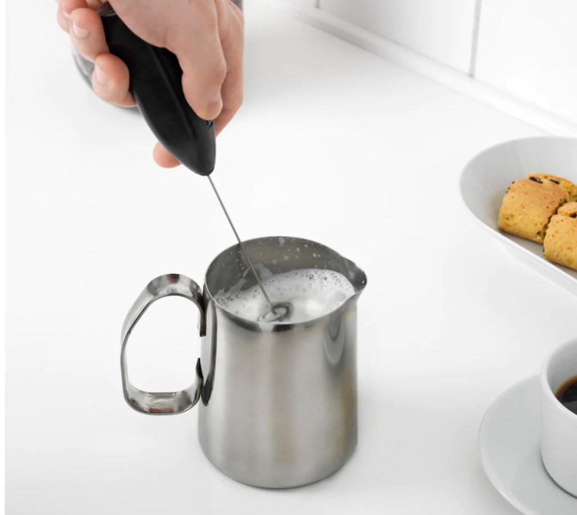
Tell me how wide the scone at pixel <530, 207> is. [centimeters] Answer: 5.1
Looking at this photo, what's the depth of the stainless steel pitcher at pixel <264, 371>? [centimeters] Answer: 66.6
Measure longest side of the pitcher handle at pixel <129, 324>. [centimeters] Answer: 8.0
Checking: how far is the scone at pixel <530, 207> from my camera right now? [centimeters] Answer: 88.8
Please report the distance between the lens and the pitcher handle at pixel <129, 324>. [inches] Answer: 26.7
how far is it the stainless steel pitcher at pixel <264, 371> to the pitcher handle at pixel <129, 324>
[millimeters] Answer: 80
